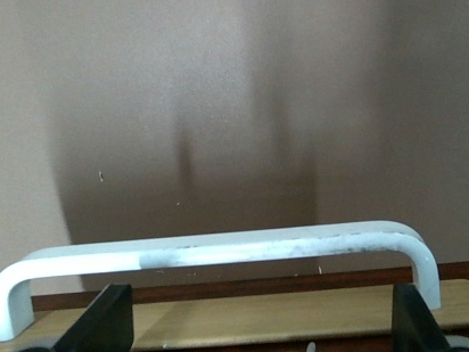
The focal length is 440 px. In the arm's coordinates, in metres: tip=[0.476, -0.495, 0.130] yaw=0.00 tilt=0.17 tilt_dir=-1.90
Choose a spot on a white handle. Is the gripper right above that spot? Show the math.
White handle: pixel (11, 312)
Spot straight below the gripper: (286, 171)
Offset right in the picture: about -0.105 m
Offset up in the picture: about -0.015 m
Picture right, in the arm's axes = (cos(yaw), sin(yaw)) = (cos(0.00), sin(0.00)) = (1.000, 0.000)
Picture up, in the arm's axes = (-sin(yaw), cos(yaw)) = (0.000, 1.000)
Move = offset right * picture right + offset up * picture up = -0.105 * (1.000, 0.000) + (-0.015) * (0.000, 1.000) = (-0.105, -0.015) m
Target = tip + move = (0.476, -0.495) + (-0.105, -0.015) = (0.371, -0.510) m
Distance to move = sqrt((-0.105)^2 + (-0.015)^2) = 0.106 m
Lined up (within 0.02 m)? 0.106 >= 0.02, so no
